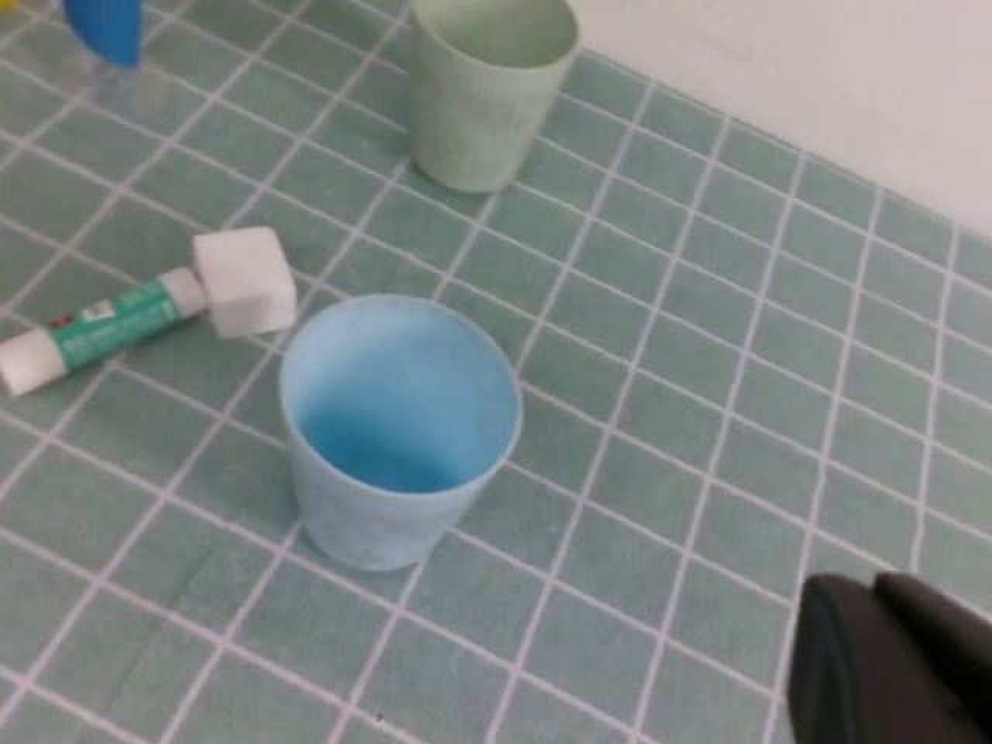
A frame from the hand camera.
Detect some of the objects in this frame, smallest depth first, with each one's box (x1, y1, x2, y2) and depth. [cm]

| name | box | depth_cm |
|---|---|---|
| green and white tube | [0, 268, 208, 397] | 35.6 |
| light blue cup | [279, 294, 522, 572] | 36.2 |
| white cube | [194, 228, 298, 338] | 38.6 |
| pale green cup | [412, 0, 580, 192] | 41.3 |

